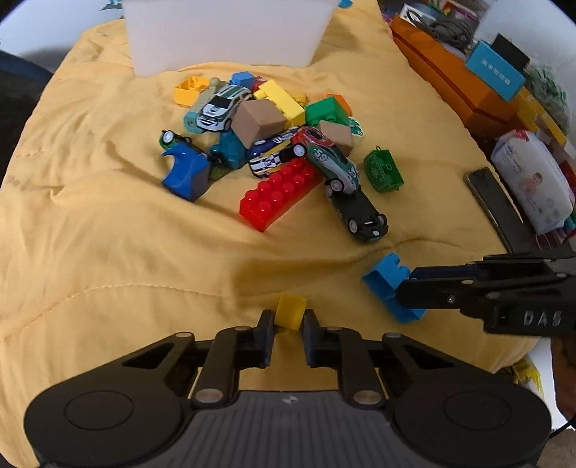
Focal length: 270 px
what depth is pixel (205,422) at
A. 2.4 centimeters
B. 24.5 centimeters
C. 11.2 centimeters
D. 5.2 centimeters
D
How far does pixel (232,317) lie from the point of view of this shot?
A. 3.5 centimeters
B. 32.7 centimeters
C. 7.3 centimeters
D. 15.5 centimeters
D
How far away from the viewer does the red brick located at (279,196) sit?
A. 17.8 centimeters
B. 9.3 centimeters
A
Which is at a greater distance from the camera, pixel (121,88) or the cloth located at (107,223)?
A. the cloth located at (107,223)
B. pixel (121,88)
B
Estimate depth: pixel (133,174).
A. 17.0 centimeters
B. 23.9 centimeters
A
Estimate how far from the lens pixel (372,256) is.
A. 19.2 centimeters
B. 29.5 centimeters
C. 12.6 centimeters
A
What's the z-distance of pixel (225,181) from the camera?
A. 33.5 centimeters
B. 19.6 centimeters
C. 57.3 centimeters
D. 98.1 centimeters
B
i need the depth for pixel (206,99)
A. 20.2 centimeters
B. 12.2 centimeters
A
